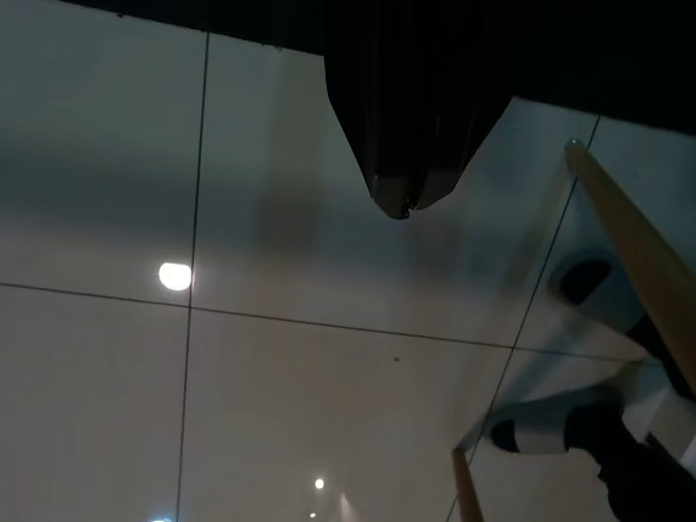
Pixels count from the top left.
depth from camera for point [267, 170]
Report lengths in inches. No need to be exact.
27 inches
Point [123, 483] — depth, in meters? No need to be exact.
0.92 meters
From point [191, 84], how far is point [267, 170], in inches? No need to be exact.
6 inches
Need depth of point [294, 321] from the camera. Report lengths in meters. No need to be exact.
0.80 meters
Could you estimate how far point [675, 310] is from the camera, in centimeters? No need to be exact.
38 centimeters
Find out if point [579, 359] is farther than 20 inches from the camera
Yes
